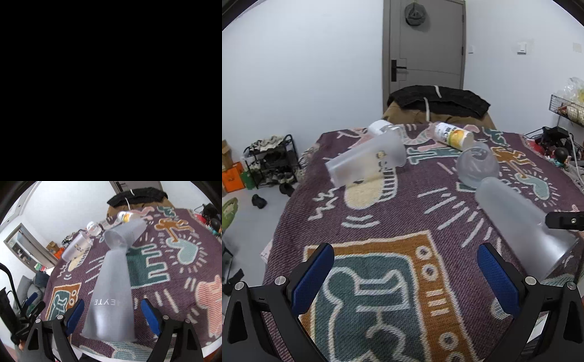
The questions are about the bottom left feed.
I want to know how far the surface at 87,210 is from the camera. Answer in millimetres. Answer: Close to 1288 millimetres.
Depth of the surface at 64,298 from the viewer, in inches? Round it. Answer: It's about 10 inches away.
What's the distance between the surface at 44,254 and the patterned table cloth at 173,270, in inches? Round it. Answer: Estimated: 124 inches.
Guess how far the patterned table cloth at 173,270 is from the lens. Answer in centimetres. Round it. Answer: Approximately 16 centimetres.
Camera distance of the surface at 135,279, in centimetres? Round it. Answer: That's 19 centimetres.
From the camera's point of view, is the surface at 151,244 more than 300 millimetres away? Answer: No.
